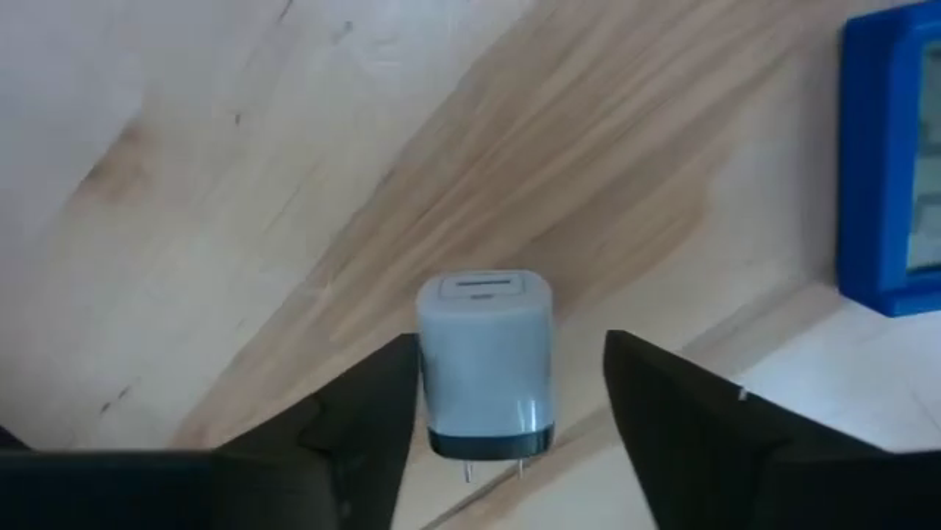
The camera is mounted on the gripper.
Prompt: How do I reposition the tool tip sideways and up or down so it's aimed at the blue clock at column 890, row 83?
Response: 0.071 m right and 0.058 m up

